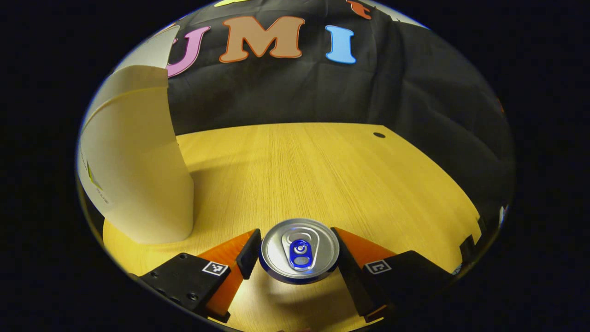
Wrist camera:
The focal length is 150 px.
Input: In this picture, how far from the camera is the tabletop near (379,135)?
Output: ~0.518 m.
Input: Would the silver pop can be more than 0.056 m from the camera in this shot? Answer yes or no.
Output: Yes.
